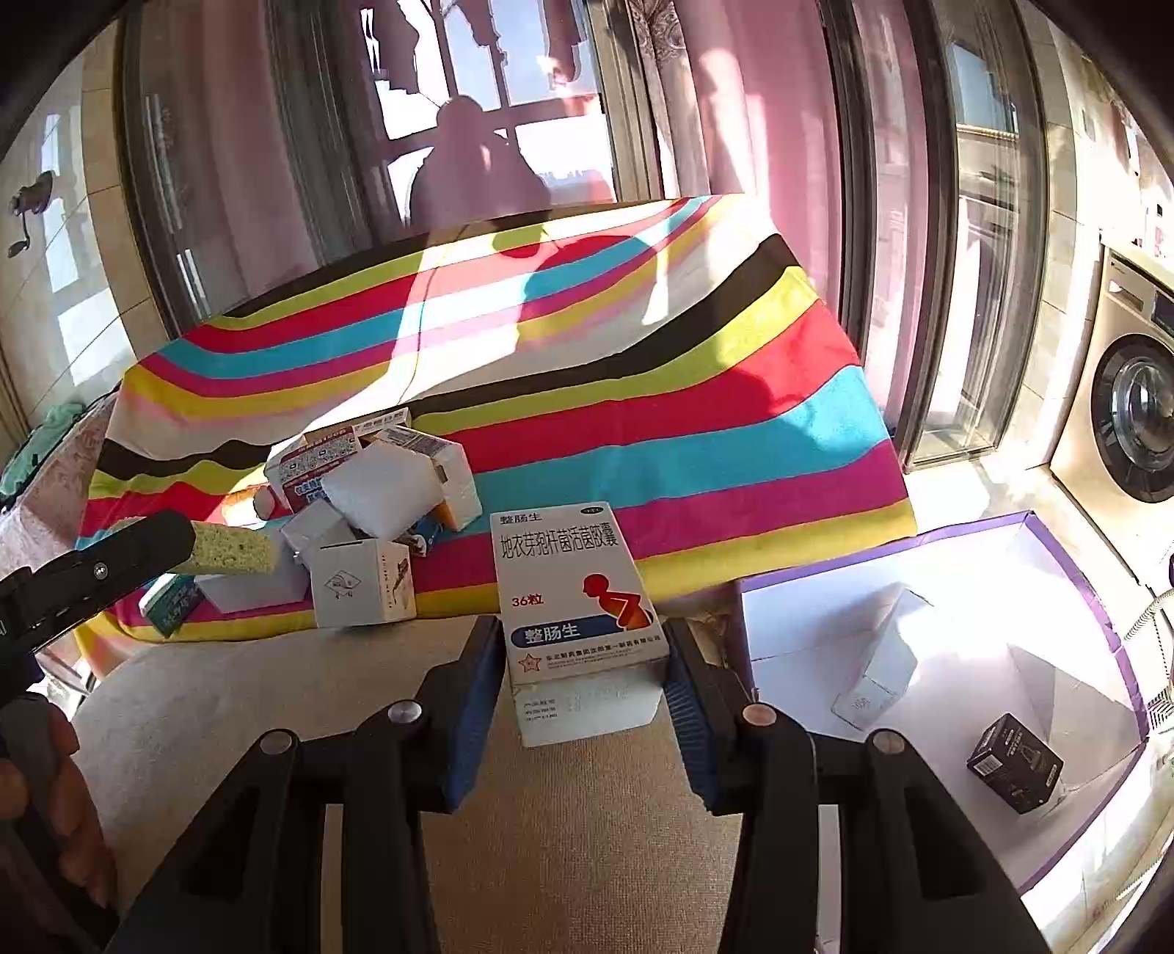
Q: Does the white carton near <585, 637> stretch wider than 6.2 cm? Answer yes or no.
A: no
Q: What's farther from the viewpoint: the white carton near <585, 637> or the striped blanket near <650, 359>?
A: the striped blanket
